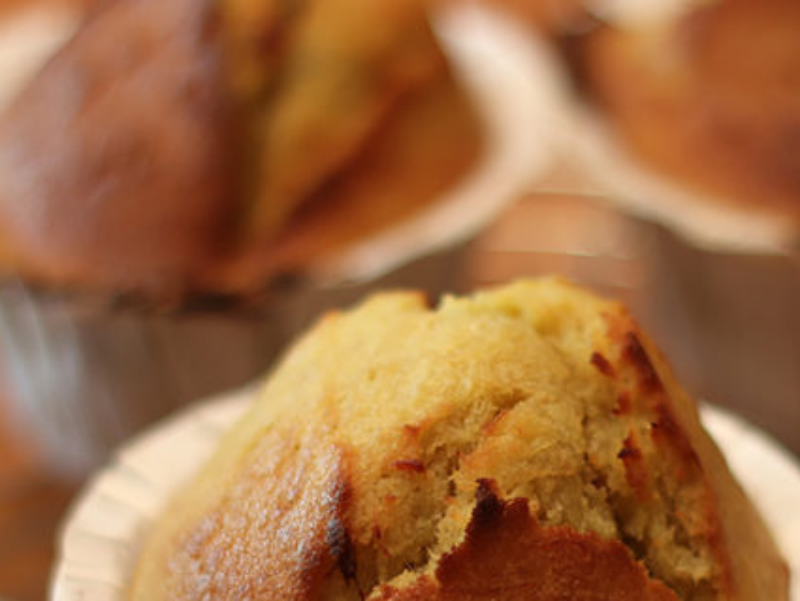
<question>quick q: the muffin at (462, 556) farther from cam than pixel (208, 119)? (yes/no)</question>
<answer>no</answer>
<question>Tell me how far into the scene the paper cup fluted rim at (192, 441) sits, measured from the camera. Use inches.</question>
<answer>roughly 10.7 in</answer>
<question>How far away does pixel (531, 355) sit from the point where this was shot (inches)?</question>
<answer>roughly 9.7 in</answer>
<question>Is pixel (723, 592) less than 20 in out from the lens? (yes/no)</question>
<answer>yes</answer>
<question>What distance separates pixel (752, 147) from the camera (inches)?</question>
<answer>roughly 12.8 in</answer>
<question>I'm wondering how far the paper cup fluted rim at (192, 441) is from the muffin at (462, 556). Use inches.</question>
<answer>roughly 1.8 in</answer>
